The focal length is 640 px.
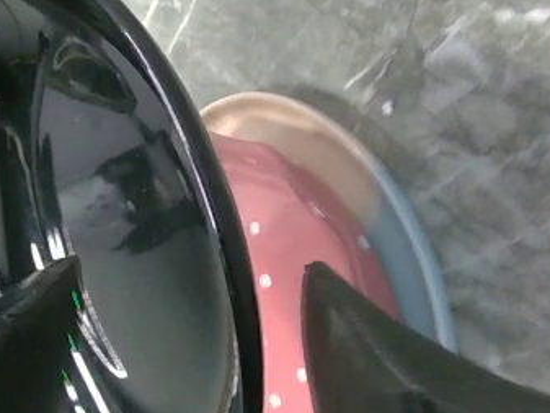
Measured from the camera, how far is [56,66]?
166 mm

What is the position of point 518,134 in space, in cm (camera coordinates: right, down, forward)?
(7.7, -2.3, 21.1)

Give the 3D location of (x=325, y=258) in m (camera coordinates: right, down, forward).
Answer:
(0.020, 0.021, 0.262)

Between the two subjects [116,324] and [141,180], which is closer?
[141,180]

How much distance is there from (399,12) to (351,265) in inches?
3.69

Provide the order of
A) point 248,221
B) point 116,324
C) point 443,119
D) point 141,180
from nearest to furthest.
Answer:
point 141,180 < point 116,324 < point 443,119 < point 248,221

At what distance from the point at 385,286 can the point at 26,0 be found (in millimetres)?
156

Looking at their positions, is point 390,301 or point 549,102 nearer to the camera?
point 549,102

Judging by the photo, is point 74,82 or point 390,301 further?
point 390,301

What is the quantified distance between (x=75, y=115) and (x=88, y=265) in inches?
1.77

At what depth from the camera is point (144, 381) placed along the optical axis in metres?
0.171

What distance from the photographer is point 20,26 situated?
0.166m

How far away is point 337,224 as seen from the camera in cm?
24.2

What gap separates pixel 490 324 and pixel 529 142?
0.214 feet

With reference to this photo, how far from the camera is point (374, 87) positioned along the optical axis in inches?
9.96

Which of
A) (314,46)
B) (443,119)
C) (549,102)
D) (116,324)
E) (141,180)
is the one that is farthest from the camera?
(314,46)

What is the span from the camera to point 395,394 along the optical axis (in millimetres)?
75

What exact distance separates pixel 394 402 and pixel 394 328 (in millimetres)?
30

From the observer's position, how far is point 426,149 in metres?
0.239

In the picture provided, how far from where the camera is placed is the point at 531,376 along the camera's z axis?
0.733ft

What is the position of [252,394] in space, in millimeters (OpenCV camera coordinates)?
(-4, 34, 116)

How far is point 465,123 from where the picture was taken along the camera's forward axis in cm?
22.5

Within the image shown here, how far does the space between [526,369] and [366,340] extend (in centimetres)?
15.0
